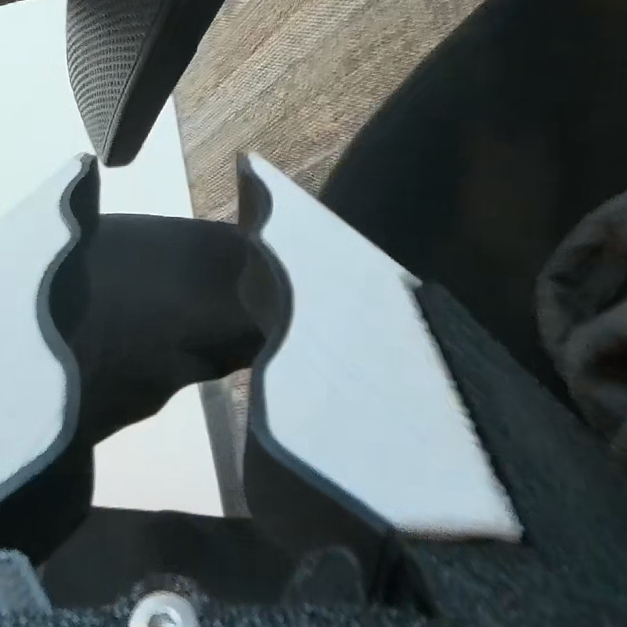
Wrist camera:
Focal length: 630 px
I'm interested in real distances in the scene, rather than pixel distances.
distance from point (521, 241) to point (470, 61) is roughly 3.4 inches
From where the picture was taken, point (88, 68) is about 9.4 inches away.
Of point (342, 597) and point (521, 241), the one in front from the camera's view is point (342, 597).
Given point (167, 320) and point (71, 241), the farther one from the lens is point (167, 320).
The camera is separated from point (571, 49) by 10.7 inches.
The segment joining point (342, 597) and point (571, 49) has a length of 10.5 inches.
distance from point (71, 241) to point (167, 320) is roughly 16.6 inches
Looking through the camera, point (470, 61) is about 12.0 inches away.
